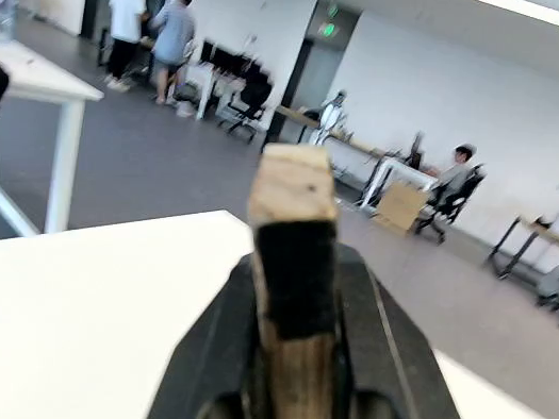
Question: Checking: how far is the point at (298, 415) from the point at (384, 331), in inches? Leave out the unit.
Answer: 1.1

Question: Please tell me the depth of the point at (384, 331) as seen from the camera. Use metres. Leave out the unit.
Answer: 0.058

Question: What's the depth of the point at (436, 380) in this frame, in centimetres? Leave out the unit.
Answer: 5.2

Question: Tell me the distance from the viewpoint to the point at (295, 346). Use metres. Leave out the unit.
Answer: 0.060

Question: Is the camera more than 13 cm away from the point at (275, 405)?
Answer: no

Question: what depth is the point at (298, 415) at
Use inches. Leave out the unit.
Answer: 2.6

